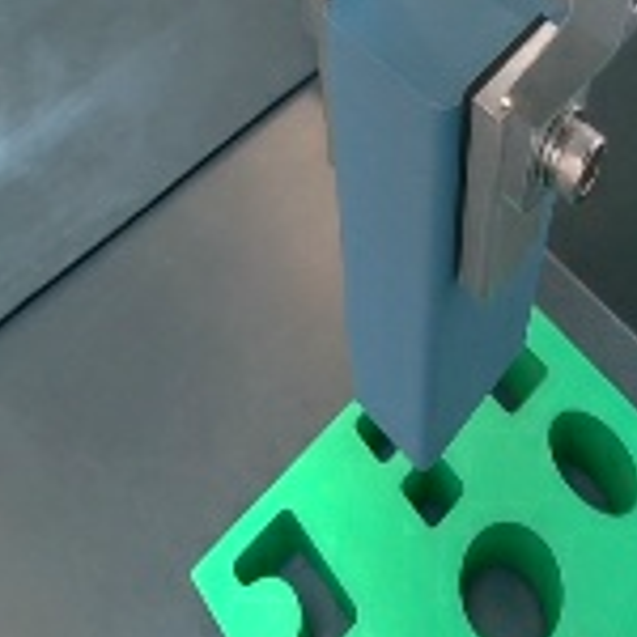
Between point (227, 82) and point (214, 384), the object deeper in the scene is point (227, 82).
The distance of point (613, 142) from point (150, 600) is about 35.6 cm.
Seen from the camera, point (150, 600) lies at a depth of 40.0 cm.
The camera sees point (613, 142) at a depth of 40.7 cm.
